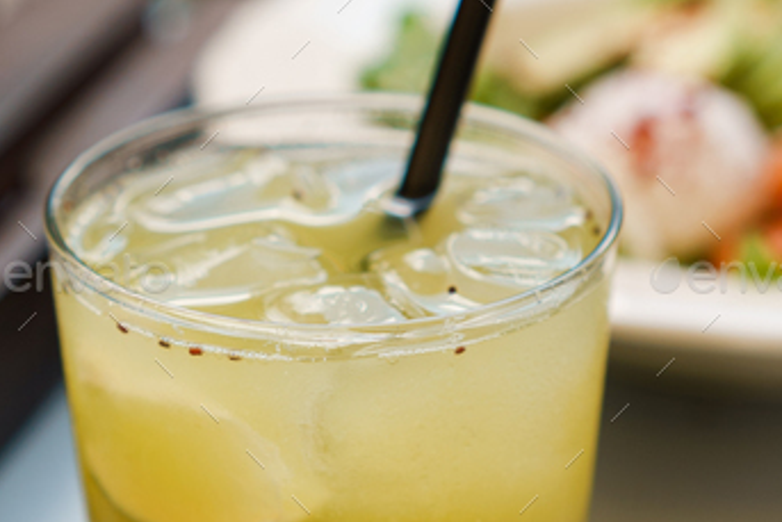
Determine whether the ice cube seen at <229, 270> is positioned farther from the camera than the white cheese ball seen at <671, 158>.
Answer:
no
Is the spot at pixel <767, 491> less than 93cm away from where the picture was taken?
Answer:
yes
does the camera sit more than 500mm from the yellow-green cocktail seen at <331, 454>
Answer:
no
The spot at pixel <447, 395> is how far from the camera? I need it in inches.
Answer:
about 12.0in
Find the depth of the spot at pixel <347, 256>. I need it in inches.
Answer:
about 13.0in
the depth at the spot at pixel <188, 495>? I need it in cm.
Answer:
about 31.0cm
